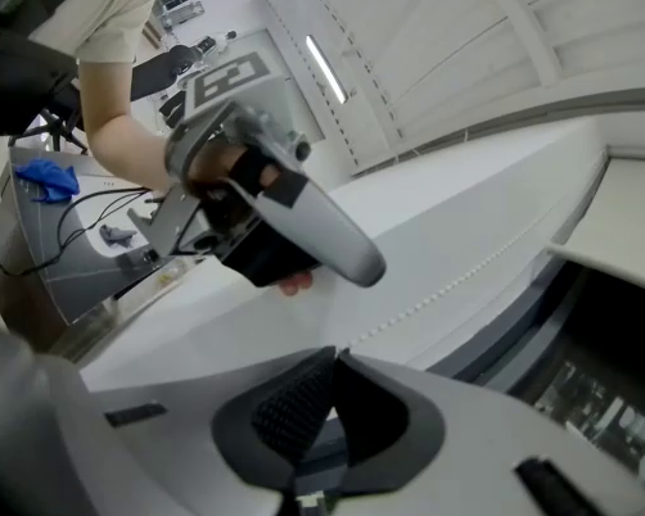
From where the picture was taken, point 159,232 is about 4.8 inches away.
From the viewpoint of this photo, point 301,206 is 4.0 inches away.
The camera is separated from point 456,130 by 40.8 inches.
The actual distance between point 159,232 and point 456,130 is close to 65.7 inches.
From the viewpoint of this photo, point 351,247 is 4.1 inches away.
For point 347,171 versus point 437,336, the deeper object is point 347,171.
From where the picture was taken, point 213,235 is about 5.1 inches away.
